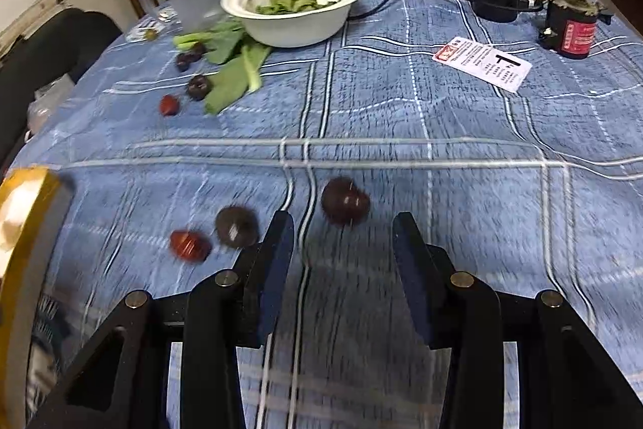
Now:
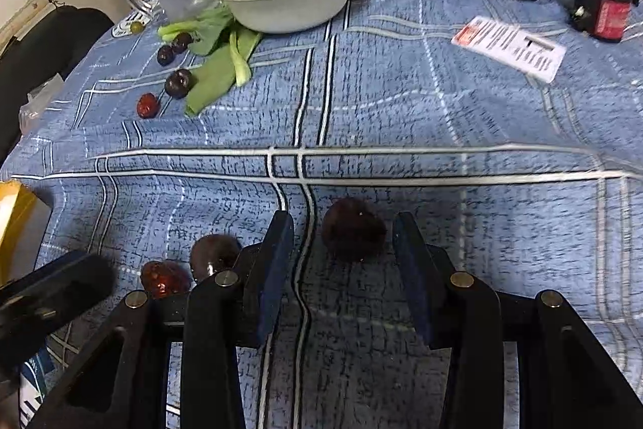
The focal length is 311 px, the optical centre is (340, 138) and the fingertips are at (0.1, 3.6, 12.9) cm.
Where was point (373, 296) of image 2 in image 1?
[361, 249]
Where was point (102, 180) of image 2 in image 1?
[128, 167]
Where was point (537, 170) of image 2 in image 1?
[488, 157]
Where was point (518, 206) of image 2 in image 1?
[473, 185]
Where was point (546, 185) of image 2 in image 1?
[496, 169]
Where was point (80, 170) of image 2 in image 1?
[107, 158]
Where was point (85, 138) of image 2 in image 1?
[109, 132]
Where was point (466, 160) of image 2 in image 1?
[431, 148]
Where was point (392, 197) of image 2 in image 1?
[375, 176]
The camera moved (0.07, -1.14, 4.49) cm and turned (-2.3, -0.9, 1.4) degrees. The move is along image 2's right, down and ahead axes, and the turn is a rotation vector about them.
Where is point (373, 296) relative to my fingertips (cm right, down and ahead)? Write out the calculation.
Same point in image 1: (361, 249)
Lens distortion: too large to triangulate
Estimated depth ≈ 11.7 cm
Right of the camera ≈ 1.4 cm
Down from the camera ≈ 6.6 cm
From the fingertips = (right, down, depth) − fingertips = (1.4, 6.6, 11.7) − (0.1, 3.6, 12.9) = (1.3, 3.0, -1.2) cm
If I closed now, would that point be between the fingertips? no
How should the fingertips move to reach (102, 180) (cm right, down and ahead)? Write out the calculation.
Same point in image 1: (128, 167)
Lens distortion: too large to triangulate
Estimated depth ≈ 18.5 cm
Right of the camera ≈ -18.3 cm
Down from the camera ≈ 3.2 cm
From the fingertips = (right, down, depth) − fingertips = (-18.3, 3.2, 18.5) − (0.1, 3.6, 12.9) = (-18.4, -0.4, 5.6) cm
If I closed now, would that point be between the fingertips? no
